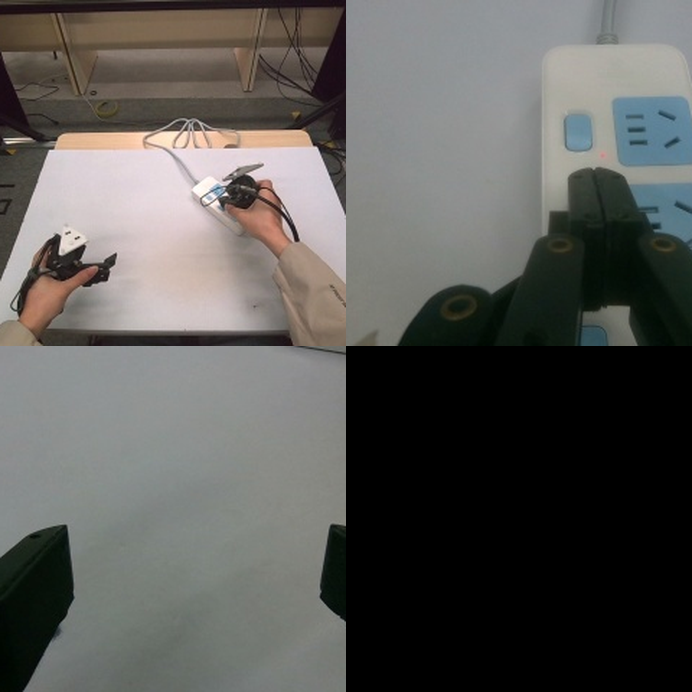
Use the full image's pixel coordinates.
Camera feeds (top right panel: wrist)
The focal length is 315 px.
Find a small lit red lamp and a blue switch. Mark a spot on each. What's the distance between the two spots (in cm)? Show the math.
Small lit red lamp: at (603, 153), depth: about 13.1 cm
Blue switch: at (580, 133), depth: about 13.6 cm
Gap across the image: about 1.3 cm
Depth gap = 13.6 - 13.1 = 0.5 cm
Straight-line distance = sqrt(gap across the image^2 + depth gap^2) = sqrt(1.3^2 + 0.5^2) = 1.4 cm
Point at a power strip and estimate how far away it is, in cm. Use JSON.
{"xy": [622, 71], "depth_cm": 14.9}
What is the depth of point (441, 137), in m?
0.168
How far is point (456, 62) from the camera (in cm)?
18.8
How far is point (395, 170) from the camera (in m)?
0.160
